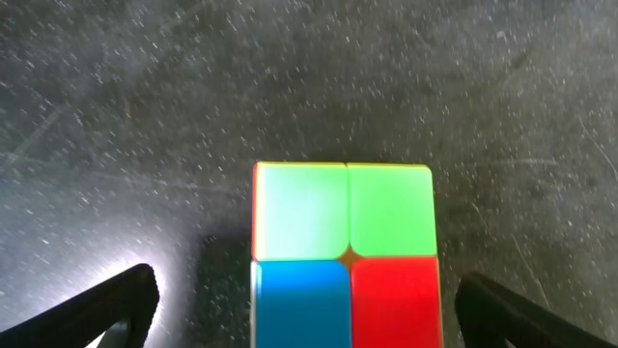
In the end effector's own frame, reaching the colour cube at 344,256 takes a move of 0.9 centimetres to the right, 1.7 centimetres up and 1.1 centimetres back.
